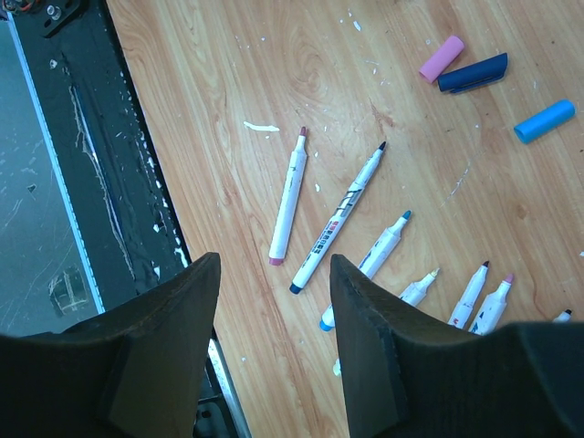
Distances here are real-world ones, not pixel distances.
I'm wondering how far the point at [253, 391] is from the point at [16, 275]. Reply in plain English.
My estimate is 325 mm.

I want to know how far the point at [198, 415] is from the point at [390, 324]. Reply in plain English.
311 mm

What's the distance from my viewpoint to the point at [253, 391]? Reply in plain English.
310 mm.

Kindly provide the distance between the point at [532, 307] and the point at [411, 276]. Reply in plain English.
Estimated: 78 mm.

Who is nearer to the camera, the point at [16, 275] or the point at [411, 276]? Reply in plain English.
The point at [411, 276] is nearer.

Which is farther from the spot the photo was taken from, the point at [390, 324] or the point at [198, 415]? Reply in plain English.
The point at [198, 415] lies farther out.

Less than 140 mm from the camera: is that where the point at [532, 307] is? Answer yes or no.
no

